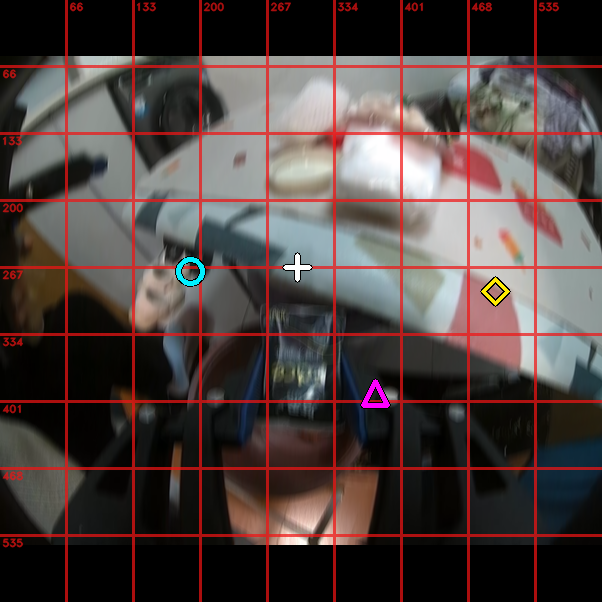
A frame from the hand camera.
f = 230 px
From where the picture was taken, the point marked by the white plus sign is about 20 cm away.
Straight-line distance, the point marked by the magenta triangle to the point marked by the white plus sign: 14 cm.
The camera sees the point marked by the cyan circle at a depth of 87 cm.
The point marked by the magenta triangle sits 8 cm from the camera.
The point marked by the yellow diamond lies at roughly 15 cm from the camera.
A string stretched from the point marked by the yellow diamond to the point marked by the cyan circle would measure 95 cm.
